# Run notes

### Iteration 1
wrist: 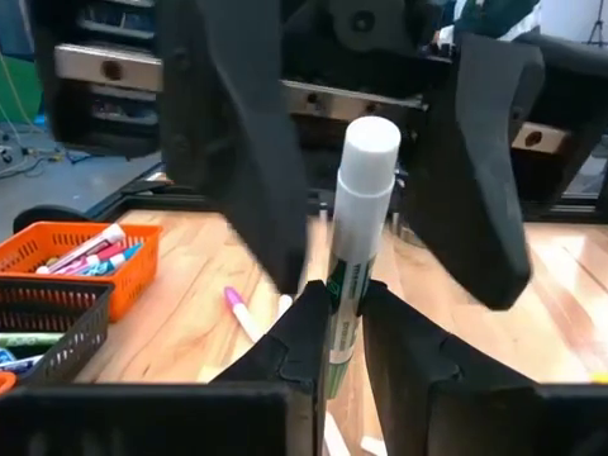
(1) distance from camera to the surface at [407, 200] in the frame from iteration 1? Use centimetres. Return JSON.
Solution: {"value_cm": 14.6}
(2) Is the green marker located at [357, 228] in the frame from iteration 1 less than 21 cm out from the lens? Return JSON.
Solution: {"value": true}

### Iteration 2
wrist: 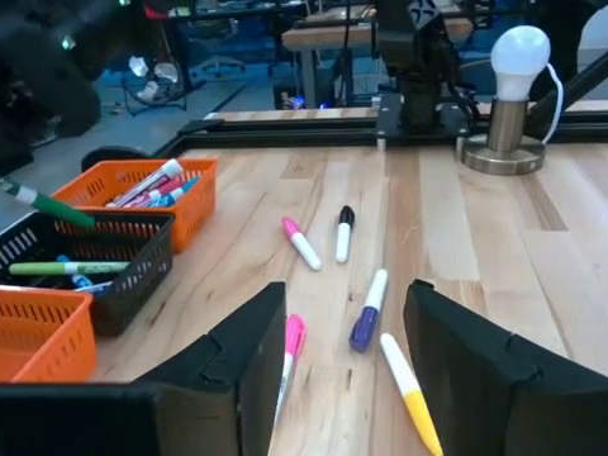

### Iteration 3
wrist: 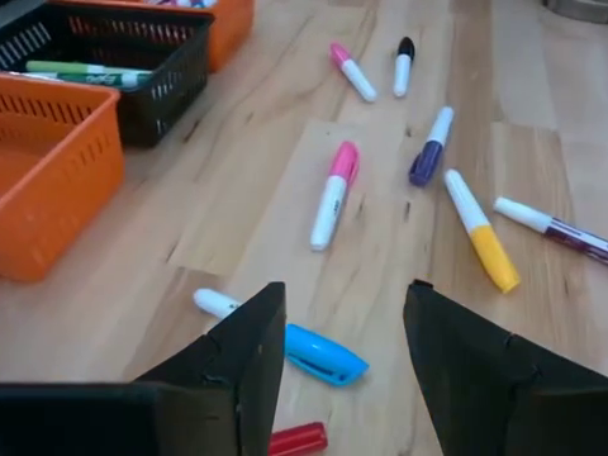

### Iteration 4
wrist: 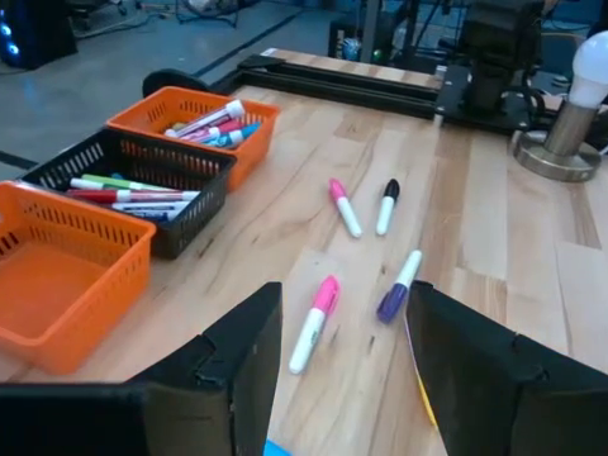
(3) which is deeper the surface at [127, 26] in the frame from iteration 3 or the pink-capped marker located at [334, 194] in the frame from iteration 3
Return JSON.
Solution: {"value": "surface at [127, 26] in the frame from iteration 3"}
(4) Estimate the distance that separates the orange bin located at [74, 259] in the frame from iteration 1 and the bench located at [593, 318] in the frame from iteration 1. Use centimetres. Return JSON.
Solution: {"value_cm": 52.0}
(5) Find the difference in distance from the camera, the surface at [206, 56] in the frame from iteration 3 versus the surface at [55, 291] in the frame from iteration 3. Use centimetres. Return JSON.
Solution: {"value_cm": 10.2}
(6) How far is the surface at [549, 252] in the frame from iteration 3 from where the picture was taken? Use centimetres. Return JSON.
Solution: {"value_cm": 21.5}
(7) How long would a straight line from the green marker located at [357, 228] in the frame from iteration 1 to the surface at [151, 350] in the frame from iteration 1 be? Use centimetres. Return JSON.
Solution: {"value_cm": 32.1}
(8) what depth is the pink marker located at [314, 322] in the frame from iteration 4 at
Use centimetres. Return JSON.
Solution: {"value_cm": 29.4}
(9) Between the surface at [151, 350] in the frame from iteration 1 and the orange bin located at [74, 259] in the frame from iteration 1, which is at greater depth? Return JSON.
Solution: {"value": "orange bin located at [74, 259] in the frame from iteration 1"}
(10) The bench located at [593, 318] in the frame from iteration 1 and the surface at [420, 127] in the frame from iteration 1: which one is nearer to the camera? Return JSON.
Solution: {"value": "surface at [420, 127] in the frame from iteration 1"}
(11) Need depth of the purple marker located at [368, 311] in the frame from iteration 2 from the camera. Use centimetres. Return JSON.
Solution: {"value_cm": 29.5}
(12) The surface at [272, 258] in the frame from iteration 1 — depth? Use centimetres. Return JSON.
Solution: {"value_cm": 8.4}
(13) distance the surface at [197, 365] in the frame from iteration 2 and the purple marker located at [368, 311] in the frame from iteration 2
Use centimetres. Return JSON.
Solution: {"value_cm": 24.4}
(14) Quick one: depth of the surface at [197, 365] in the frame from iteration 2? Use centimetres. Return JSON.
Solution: {"value_cm": 6.3}
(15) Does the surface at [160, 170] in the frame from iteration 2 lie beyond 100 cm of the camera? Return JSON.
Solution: {"value": false}
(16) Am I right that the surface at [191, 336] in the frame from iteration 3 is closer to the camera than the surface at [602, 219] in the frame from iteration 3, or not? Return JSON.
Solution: {"value": true}
